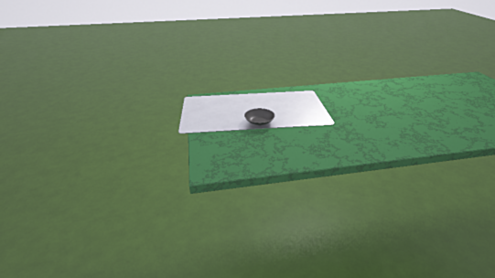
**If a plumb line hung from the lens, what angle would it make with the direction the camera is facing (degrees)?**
57

